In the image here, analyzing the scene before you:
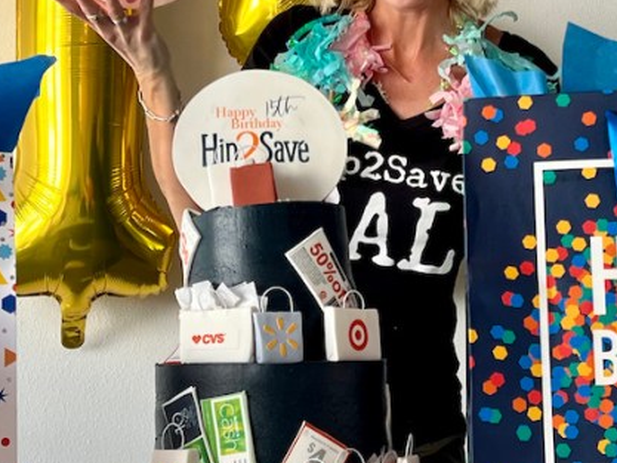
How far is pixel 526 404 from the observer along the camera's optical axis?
4.31ft

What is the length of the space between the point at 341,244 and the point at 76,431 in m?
1.27

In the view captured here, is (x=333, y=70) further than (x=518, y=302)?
Yes

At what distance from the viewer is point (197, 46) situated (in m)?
2.50

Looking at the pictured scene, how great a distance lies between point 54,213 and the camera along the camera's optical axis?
2.24 m

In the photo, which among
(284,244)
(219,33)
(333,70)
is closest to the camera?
(284,244)

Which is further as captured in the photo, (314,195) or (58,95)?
(58,95)

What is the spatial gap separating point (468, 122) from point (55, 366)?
4.27 feet

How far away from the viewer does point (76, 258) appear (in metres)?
2.24

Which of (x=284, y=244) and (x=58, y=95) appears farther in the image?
(x=58, y=95)

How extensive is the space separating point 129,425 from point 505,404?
127cm

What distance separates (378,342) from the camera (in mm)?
1317

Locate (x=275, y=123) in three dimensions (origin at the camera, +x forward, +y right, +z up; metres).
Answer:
(1.34, -0.03, 0.10)

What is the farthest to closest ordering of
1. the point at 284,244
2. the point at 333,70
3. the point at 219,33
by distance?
the point at 219,33
the point at 333,70
the point at 284,244

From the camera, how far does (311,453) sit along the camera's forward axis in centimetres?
124

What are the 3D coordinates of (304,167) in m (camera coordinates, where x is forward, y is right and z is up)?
(1.34, 0.00, 0.06)

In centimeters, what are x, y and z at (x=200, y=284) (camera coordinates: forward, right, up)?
(129, -10, -5)

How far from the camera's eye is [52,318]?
8.09 ft

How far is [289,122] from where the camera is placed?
134 centimetres

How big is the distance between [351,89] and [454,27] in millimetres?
250

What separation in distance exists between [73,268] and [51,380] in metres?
0.31

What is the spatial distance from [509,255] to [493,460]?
0.20 m

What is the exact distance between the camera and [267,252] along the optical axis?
1.28m
